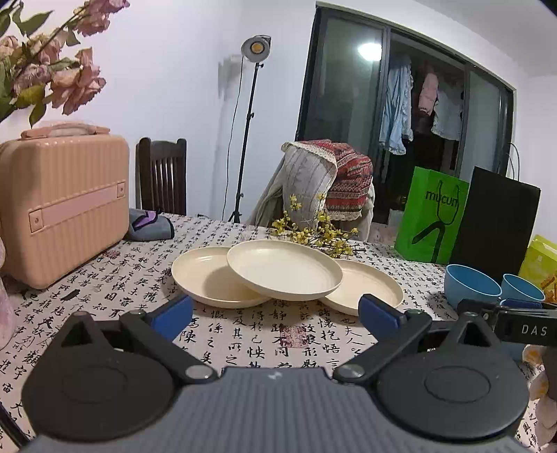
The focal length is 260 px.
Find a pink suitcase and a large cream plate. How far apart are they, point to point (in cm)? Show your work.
Pink suitcase: at (62, 187), depth ≈ 31.4 cm
Large cream plate: at (279, 269), depth ≈ 48.3 cm
Gap in the image plane ≈ 38.2 cm
Depth gap = 48.3 - 31.4 = 16.9 cm
Straight-line distance = sqrt(gap in the image plane^2 + depth gap^2) = sqrt(38.2^2 + 16.9^2) = 41.8 cm
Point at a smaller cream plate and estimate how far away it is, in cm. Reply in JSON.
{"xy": [362, 279], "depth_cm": 55.0}
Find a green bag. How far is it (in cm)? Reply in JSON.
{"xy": [434, 211], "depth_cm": 67.6}
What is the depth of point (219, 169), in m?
1.941
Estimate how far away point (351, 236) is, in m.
1.418
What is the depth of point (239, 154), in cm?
186.9
